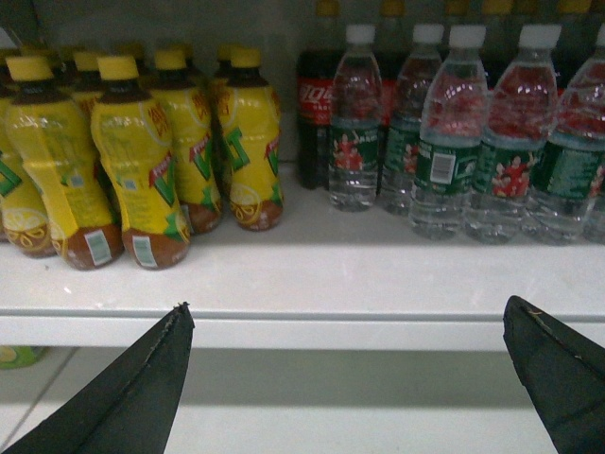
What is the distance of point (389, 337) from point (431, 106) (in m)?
0.236

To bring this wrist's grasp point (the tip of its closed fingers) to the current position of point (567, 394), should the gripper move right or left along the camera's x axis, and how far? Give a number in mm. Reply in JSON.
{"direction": "right", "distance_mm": 46}

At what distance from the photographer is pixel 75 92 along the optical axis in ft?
1.230

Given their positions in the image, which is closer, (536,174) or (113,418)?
(113,418)

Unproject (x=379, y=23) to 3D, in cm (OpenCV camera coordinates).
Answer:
(9.4, -28.7, 51.0)

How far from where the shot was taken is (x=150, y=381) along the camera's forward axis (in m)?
0.076

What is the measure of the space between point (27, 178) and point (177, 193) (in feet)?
0.470

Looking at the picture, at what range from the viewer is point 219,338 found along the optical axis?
0.350 m

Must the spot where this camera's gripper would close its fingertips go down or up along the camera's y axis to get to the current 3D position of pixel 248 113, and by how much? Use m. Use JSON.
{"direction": "up", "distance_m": 0.148}

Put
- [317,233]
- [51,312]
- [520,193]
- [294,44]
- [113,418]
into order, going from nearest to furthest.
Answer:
[113,418] < [51,312] < [520,193] < [317,233] < [294,44]

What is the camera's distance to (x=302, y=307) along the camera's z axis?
0.354m

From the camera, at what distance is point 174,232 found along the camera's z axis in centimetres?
38.9

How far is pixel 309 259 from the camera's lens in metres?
0.422

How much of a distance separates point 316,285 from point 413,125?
8.62 inches

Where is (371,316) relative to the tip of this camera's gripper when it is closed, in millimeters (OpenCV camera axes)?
(47, 52, 250)

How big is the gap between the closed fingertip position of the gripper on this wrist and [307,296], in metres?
0.270

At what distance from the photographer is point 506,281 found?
15.17 inches

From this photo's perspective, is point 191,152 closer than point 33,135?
No

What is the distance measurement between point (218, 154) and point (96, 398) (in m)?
0.414

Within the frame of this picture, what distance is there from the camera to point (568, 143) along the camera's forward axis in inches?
15.12

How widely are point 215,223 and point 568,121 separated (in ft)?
1.313

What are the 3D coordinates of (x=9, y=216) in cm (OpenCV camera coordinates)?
(-31.2, -2.0, 39.3)

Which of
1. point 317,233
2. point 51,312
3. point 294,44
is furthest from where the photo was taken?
point 294,44

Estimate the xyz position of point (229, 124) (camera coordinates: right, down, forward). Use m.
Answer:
(-0.085, -0.116, 0.397)

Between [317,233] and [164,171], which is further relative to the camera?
[317,233]

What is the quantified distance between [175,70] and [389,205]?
30.2cm

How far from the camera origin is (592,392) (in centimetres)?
7.4
